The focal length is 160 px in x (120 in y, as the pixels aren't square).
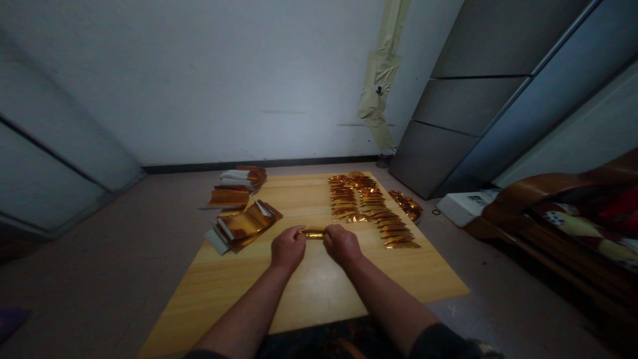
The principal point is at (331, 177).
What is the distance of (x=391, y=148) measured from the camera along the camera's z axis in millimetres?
1912

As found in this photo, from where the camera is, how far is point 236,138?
151.1cm

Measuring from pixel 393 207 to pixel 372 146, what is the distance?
56.50 inches

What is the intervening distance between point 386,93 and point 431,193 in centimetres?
121.0

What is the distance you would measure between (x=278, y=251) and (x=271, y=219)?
14.3 cm

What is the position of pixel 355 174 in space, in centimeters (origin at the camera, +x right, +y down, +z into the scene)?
(11.3, -2.0, 74.3)

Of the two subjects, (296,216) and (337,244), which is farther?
(296,216)

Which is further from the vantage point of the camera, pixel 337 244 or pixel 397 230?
pixel 397 230

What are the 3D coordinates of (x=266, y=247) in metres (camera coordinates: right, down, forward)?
(-0.169, 0.243, 0.410)

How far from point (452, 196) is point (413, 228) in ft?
3.134

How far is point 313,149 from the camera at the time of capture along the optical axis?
1.664 meters

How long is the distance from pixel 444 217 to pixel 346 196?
1052 mm

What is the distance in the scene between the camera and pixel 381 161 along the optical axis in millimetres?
1889

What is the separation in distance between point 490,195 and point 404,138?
2.790ft

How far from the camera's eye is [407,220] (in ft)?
1.643

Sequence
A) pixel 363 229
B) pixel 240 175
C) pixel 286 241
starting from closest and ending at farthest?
pixel 286 241
pixel 363 229
pixel 240 175

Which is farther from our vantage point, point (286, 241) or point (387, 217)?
point (387, 217)

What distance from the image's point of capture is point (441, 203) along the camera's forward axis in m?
1.217

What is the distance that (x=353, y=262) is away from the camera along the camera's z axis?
1.123ft

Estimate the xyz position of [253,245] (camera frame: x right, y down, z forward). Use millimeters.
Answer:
(-206, 240, 415)

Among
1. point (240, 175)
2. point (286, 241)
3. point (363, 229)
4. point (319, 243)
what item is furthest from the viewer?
point (240, 175)

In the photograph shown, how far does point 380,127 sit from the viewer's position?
166.6 centimetres

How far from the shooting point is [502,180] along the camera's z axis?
1.419 meters
